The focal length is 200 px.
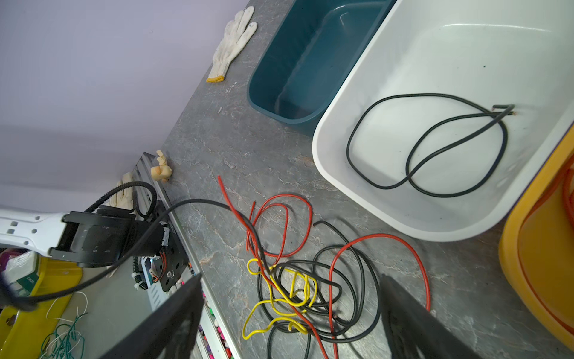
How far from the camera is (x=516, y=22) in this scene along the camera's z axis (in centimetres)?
20.1

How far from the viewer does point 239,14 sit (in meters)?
0.552

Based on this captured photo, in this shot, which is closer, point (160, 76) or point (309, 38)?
point (309, 38)

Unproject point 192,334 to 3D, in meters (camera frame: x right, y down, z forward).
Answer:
(-0.041, 0.064, 0.085)

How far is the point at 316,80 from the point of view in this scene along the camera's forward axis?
33.2 centimetres

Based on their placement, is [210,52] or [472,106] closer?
[472,106]

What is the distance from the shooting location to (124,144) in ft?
1.867

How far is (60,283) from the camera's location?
0.544 meters

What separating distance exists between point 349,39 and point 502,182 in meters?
0.271

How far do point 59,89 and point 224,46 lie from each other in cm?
37.9

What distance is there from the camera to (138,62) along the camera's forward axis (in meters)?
0.503

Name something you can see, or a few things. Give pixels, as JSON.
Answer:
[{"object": "very black cable", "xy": [202, 202]}]

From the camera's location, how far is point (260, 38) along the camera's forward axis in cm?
47.1

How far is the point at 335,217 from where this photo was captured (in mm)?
251

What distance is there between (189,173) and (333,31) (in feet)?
1.297

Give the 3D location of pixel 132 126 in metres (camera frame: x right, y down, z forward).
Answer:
(-0.439, -0.120, 0.558)

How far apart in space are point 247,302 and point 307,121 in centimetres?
24.4

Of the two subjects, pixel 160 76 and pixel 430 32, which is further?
pixel 160 76
